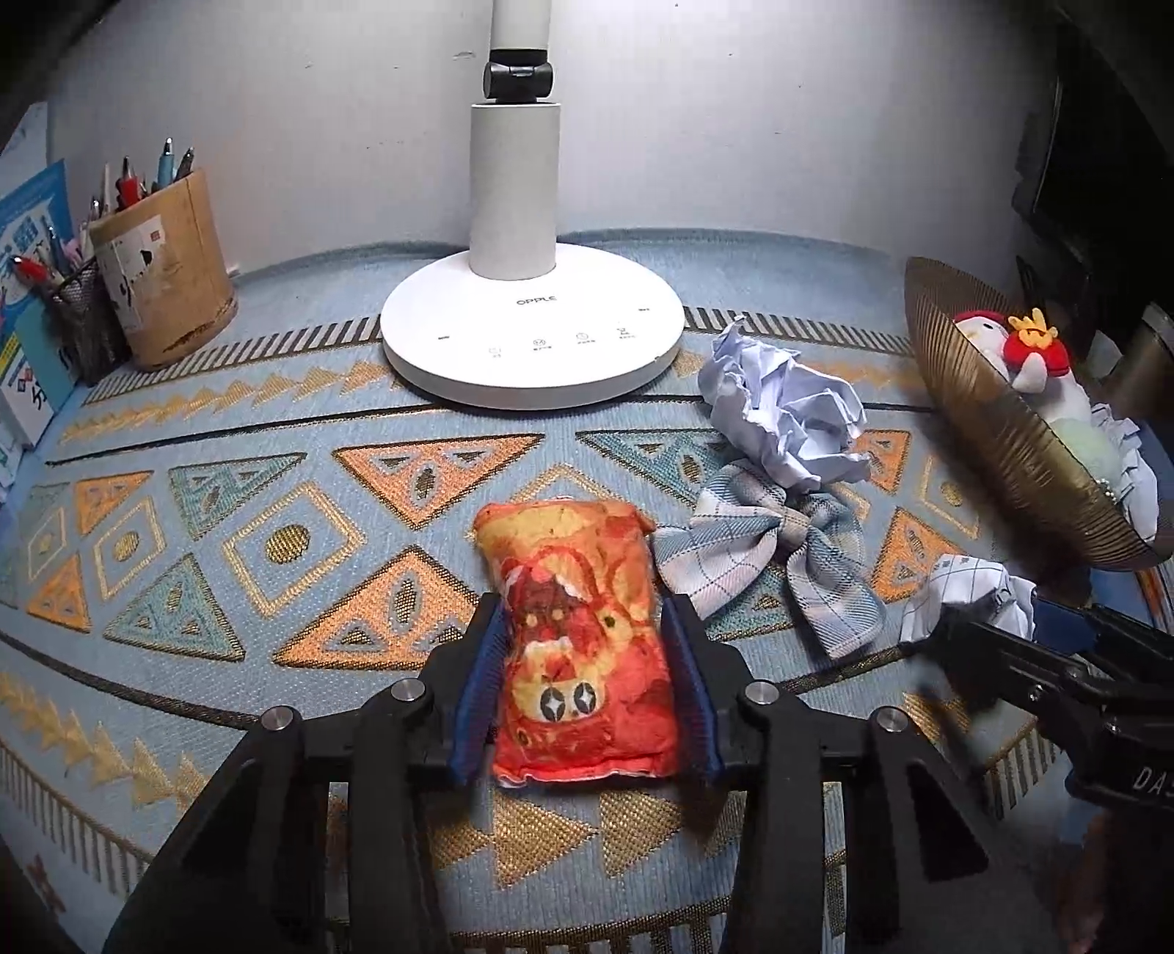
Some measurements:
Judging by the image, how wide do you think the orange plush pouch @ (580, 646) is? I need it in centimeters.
3.8cm
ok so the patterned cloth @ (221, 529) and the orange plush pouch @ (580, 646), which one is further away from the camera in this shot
the patterned cloth
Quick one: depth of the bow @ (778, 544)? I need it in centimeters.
13.7cm
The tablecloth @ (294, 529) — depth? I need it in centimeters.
13.8cm
